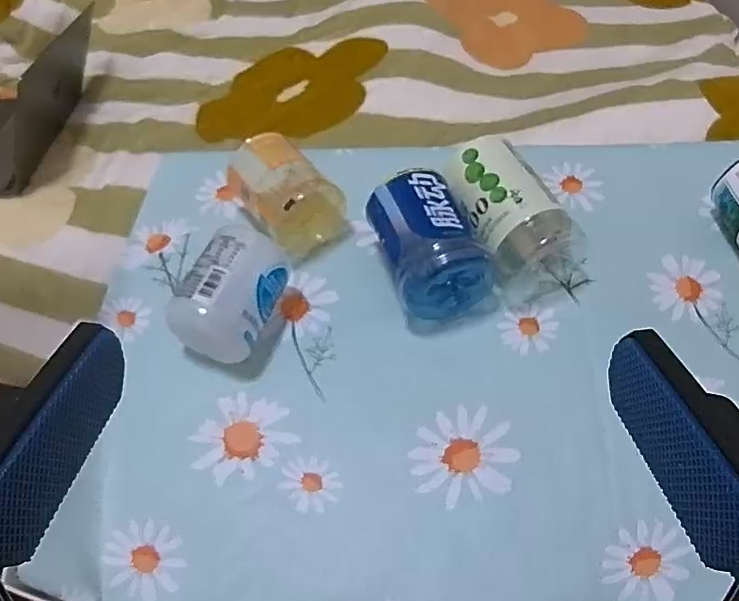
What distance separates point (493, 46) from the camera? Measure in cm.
I'd estimate 86.7 cm.
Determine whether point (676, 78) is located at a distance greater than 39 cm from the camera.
Yes.
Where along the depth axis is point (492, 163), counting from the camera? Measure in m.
Estimated at 0.388 m.
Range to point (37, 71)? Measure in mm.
That's 652 mm.
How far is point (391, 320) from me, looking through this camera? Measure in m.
Point (391, 320) sits about 0.397 m away.
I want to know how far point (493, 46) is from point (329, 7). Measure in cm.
Close to 31.3 cm.
